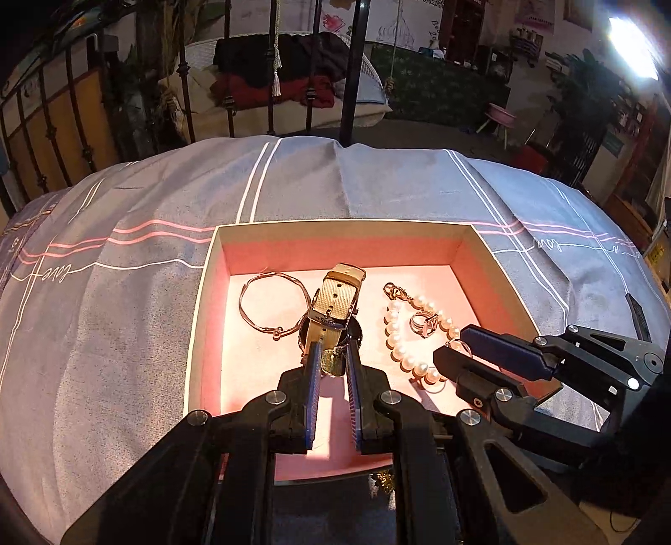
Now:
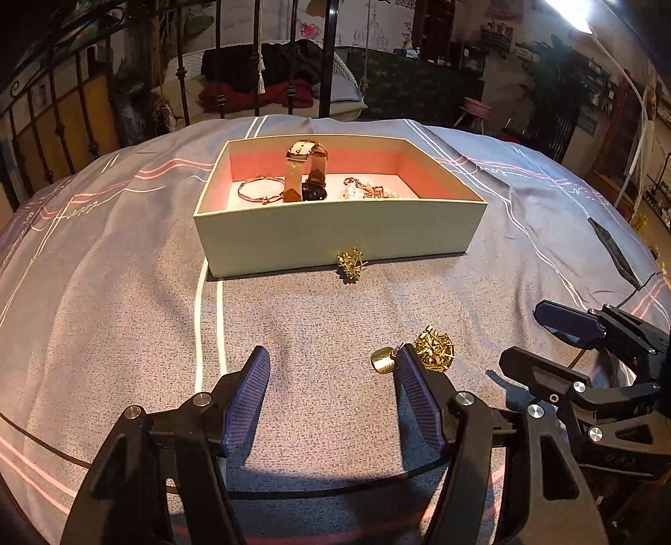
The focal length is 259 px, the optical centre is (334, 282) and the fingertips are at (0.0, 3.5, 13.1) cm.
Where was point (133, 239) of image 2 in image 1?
[110, 368]
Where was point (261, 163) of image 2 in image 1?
[271, 250]
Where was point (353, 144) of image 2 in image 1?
[399, 230]
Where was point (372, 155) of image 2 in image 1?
[421, 244]
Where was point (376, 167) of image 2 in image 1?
[425, 258]
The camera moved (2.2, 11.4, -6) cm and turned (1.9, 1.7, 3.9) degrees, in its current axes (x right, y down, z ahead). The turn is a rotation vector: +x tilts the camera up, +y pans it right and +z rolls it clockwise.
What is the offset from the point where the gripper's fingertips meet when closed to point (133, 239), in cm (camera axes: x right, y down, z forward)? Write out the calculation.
Match in image 1: (110, 368)
Lens distortion: too large to triangulate
Depth by eye ≈ 17.3 cm
Right of the camera ≈ -17.7 cm
Down from the camera ≈ -3.8 cm
Offset = (right, down, depth) - fingertips = (-17.7, -3.8, 17.3) - (0.0, 3.5, 13.1) = (-17.7, -7.3, 4.2) cm
Is that point where the fingertips would close? no
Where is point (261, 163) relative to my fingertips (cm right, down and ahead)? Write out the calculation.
Match in image 1: (271, 250)
Lens distortion: too large to triangulate
Depth by eye ≈ 24.4 cm
Right of the camera ≈ -7.7 cm
Down from the camera ≈ -12.5 cm
Offset = (right, down, depth) - fingertips = (-7.7, -12.5, 24.4) - (0.0, 3.5, 13.1) = (-7.7, -16.0, 11.3) cm
Is that point where the fingertips would close? no
